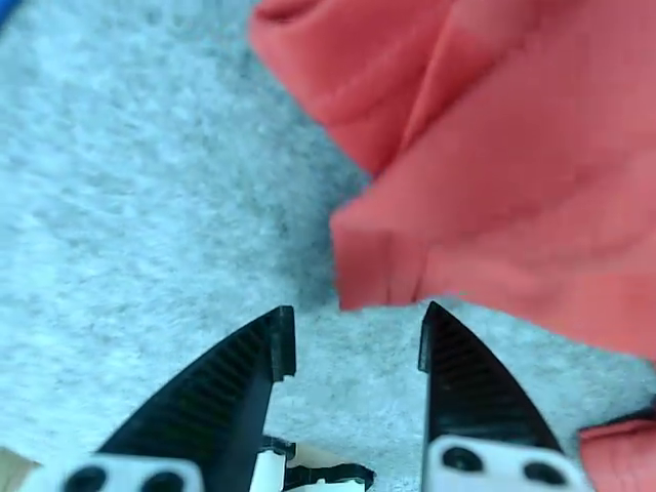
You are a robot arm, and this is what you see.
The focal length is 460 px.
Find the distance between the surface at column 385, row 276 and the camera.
~11.7 cm
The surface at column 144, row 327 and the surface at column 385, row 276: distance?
~7.5 cm
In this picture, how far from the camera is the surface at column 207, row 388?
~9.5 cm
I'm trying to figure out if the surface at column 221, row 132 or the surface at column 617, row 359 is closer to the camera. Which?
the surface at column 221, row 132
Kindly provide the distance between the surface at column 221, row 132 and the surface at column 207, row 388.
~5.1 cm
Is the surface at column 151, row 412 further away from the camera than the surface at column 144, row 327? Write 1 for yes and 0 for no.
0
